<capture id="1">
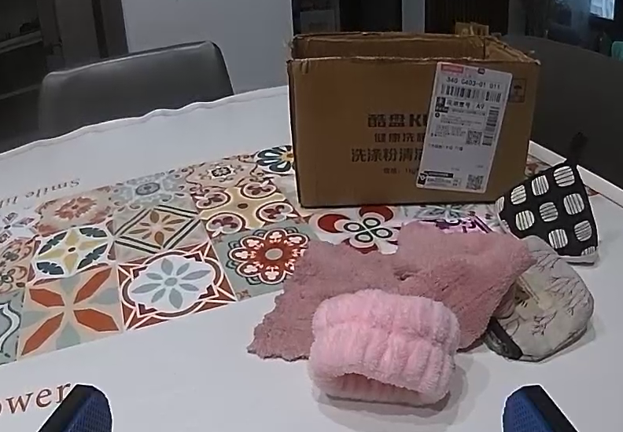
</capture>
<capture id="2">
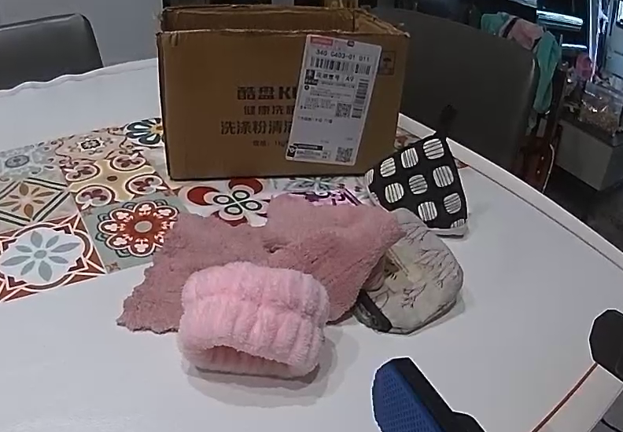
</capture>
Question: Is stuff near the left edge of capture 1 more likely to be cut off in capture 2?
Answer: Yes

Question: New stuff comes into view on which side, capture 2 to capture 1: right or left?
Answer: Left

